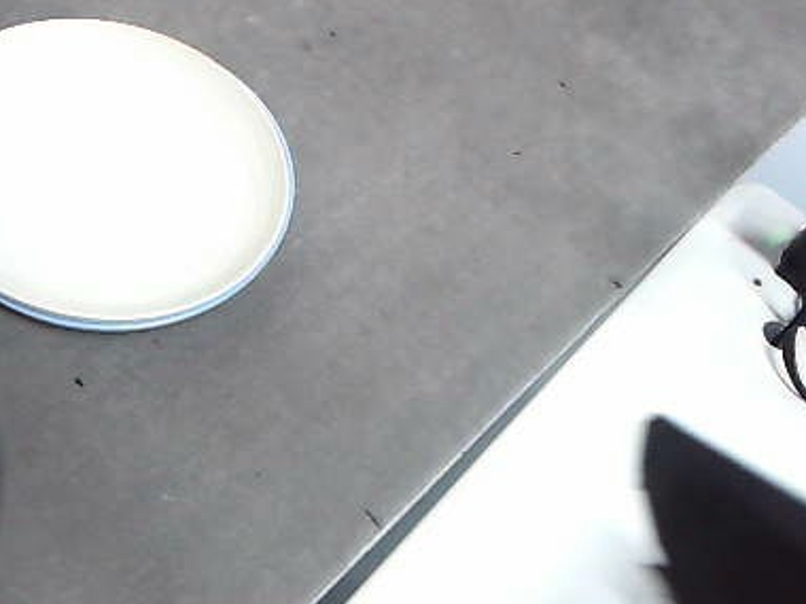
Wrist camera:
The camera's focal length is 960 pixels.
end effector approach distance the white plate near x=98, y=172 (cm) ... 40.5
required lateral move for the white plate near x=98, y=172 ... left
